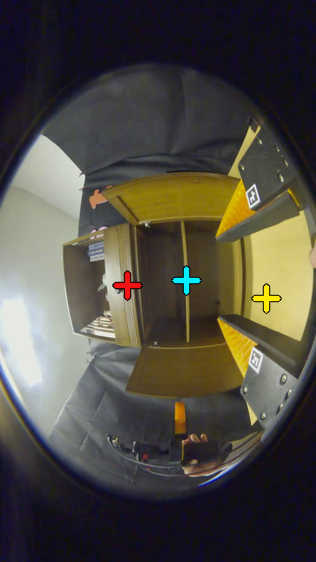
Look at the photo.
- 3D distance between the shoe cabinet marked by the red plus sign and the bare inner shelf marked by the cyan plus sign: 29.5cm
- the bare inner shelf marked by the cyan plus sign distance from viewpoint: 61.2cm
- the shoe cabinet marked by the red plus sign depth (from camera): 58.9cm
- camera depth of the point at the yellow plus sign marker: 43.7cm
